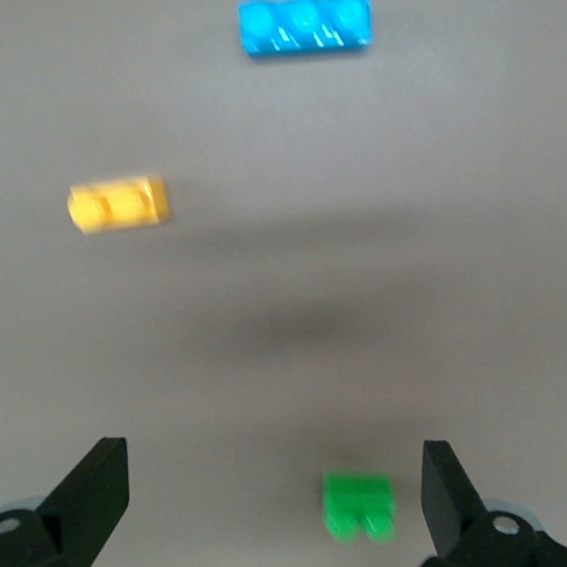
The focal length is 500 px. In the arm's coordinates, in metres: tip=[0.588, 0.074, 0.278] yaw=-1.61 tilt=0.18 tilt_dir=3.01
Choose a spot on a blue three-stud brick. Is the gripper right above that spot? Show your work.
Blue three-stud brick: pixel (302, 23)
Spot straight below the gripper: (301, 250)
Gap right in the picture ≈ 0.007 m
Gap up in the picture ≈ 0.173 m
Picture right, in the arm's axes = (cos(yaw), sin(yaw)) = (cos(-1.61), sin(-1.61)) = (-0.039, -0.999)
Picture up, in the arm's axes = (-sin(yaw), cos(yaw)) = (0.999, -0.039)
Move = gap right · picture right + gap up · picture up = 0.007 · (-0.039, -0.999) + 0.173 · (0.999, -0.039) = (0.173, -0.014) m
New position = tip + move = (0.588, 0.074) + (0.173, -0.014) = (0.761, 0.060) m
Length of the move = √(0.173² + (-0.014)²) = 0.174 m
Lined up (within 0.02 m)? 0.174 ≥ 0.02, so no
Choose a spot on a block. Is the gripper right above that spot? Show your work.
Block: pixel (133, 202)
Spot straight below the gripper: (301, 250)
Gap right in the picture ≈ -0.130 m
Gap up in the picture ≈ 0.049 m
Picture right, in the arm's axes = (cos(yaw), sin(yaw)) = (cos(-1.61), sin(-1.61)) = (-0.039, -0.999)
Picture up, in the arm's axes = (-sin(yaw), cos(yaw)) = (0.999, -0.039)
Move = gap right · picture right + gap up · picture up = -0.130 · (-0.039, -0.999) + 0.049 · (0.999, -0.039) = (0.054, 0.128) m
New position = tip + move = (0.588, 0.074) + (0.054, 0.128) = (0.642, 0.202) m
Length of the move = √(0.054² + 0.128²) = 0.139 m
Lined up (within 0.02 m)? 0.139 ≥ 0.02, so no
